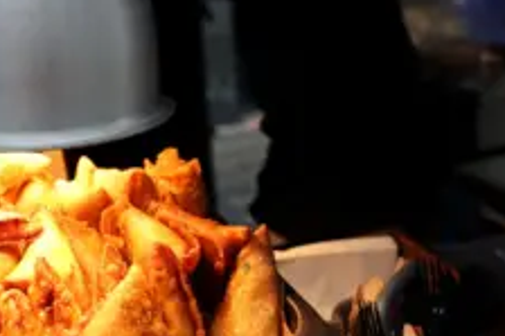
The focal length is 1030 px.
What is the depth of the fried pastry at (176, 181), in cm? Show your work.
Edge pixels: (163, 149), (205, 216)
Actual size: about 9.2 cm
Size in the image = sqrt((205 - 163)^2 + (216 - 149)^2) = 79 px
Distance from the camera = focal length * actual size / size in the image = 1030 * 9.2 / 79 = 119.9 cm
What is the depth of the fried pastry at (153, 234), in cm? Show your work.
Edge pixels: (101, 216), (195, 269)
Actual size: about 11.1 cm
Size in the image = sqrt((195 - 101)^2 + (269 - 216)^2) = 108 px
Distance from the camera = focal length * actual size / size in the image = 1030 * 11.1 / 108 = 105.9 cm
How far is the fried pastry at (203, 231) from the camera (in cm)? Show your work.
Edge pixels: (151, 203), (224, 272)
Actual size: about 10.7 cm
Size in the image = sqrt((224 - 151)^2 + (272 - 203)^2) = 100 px
Distance from the camera = focal length * actual size / size in the image = 1030 * 10.7 / 100 = 110.2 cm
